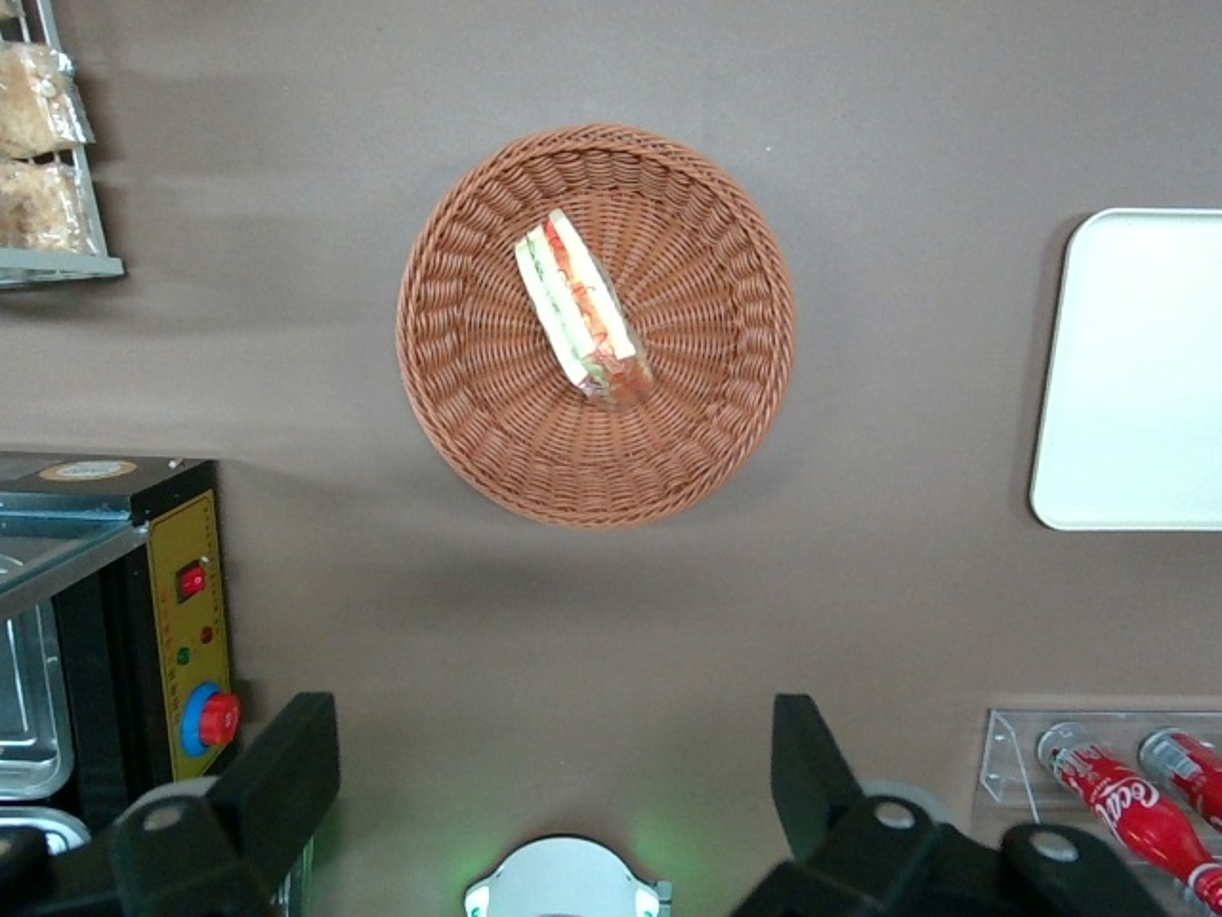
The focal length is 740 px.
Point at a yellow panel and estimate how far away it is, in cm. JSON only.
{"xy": [182, 612], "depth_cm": 56.6}
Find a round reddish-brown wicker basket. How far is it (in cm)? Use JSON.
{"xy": [457, 383], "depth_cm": 58.6}
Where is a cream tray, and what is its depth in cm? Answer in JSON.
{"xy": [1144, 363], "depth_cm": 61.1}
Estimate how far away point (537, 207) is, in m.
0.563
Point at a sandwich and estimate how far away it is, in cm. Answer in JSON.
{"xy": [575, 316], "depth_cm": 49.2}
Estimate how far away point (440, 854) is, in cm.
71.5
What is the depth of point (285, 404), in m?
0.610
